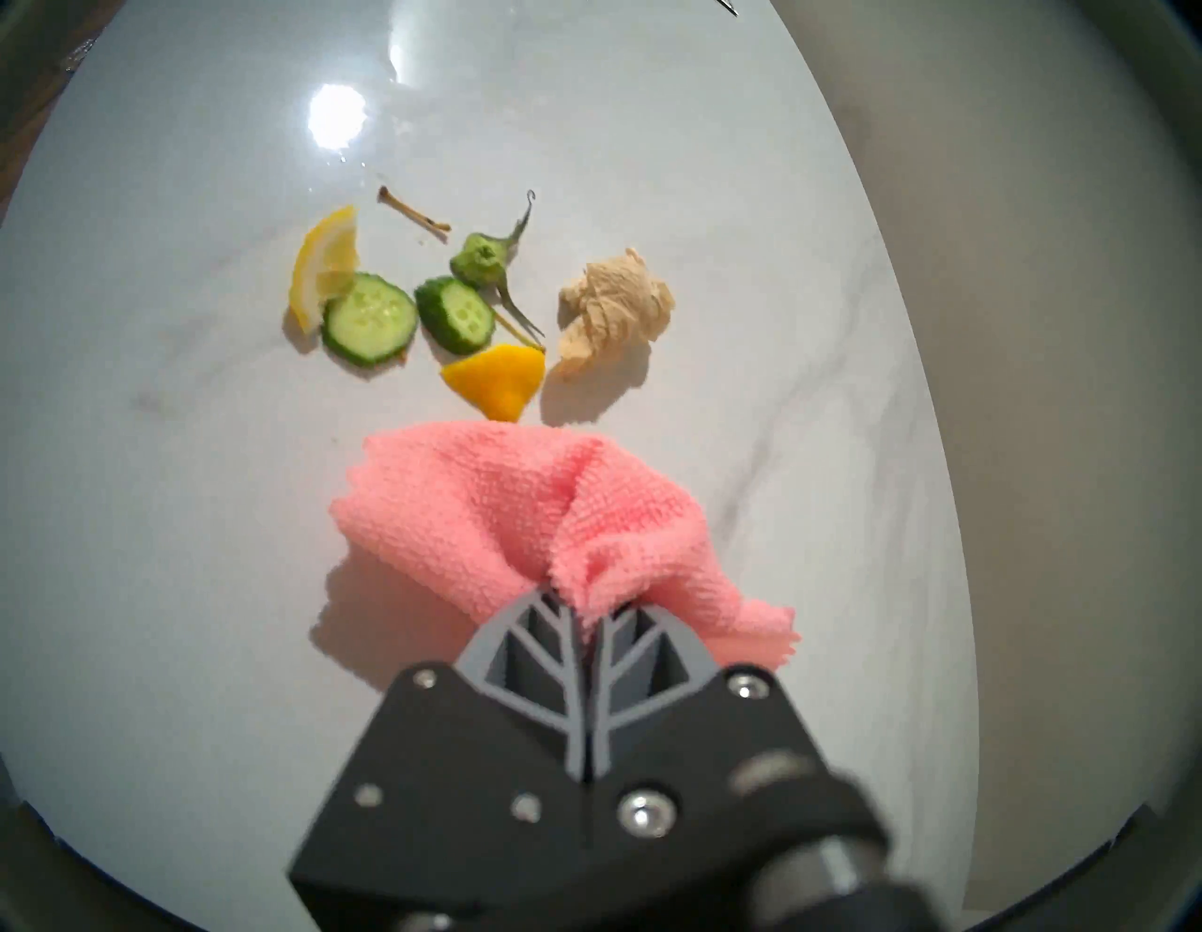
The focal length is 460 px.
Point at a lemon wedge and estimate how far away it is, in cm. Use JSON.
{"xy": [324, 263], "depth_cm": 12.0}
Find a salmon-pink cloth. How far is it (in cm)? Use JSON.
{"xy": [520, 508], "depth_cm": 11.6}
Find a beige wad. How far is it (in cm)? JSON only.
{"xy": [615, 305], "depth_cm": 17.3}
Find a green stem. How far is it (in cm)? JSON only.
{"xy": [484, 260], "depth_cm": 16.1}
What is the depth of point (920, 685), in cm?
38.3
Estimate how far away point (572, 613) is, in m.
0.098
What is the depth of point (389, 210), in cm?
15.0
